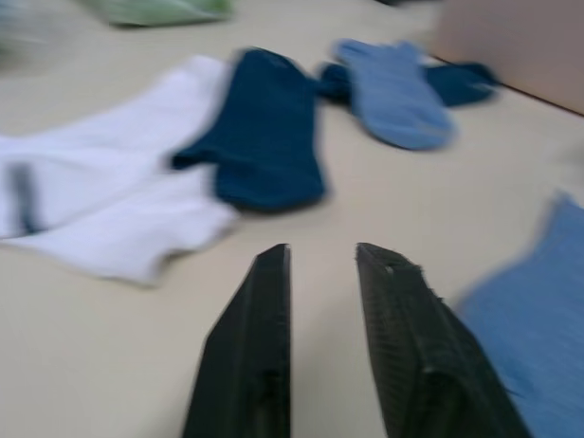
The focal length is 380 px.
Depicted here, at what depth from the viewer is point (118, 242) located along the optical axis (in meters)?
0.175

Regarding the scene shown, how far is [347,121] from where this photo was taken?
0.305m

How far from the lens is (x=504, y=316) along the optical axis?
0.168 meters

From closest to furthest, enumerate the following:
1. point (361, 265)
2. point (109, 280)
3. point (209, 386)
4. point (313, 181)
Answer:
point (209, 386) < point (361, 265) < point (109, 280) < point (313, 181)

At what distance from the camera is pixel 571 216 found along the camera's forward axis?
0.232 meters

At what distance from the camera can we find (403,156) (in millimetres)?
275

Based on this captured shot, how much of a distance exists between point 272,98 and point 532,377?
231 millimetres

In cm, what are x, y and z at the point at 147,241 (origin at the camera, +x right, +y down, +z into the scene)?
(-6.8, 1.0, 17.6)

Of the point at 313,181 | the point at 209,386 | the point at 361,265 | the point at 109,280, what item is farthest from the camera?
the point at 313,181

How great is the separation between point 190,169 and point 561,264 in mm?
208

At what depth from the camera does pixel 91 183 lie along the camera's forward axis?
0.203 m

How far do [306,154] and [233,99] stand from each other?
0.068 meters

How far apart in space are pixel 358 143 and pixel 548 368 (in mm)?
185

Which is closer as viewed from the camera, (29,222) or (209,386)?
(209,386)

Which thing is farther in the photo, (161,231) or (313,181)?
(313,181)

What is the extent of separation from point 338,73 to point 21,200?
10.46 inches

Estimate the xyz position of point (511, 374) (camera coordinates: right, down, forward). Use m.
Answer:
(0.087, 0.061, 0.147)

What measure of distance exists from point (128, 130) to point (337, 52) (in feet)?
0.804

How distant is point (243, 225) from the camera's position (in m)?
0.202

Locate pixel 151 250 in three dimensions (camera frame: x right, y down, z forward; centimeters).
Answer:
(-6.5, 1.5, 17.2)

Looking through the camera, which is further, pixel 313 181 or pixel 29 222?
pixel 313 181

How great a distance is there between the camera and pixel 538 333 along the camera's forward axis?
0.163m

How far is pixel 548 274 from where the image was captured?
0.192 m
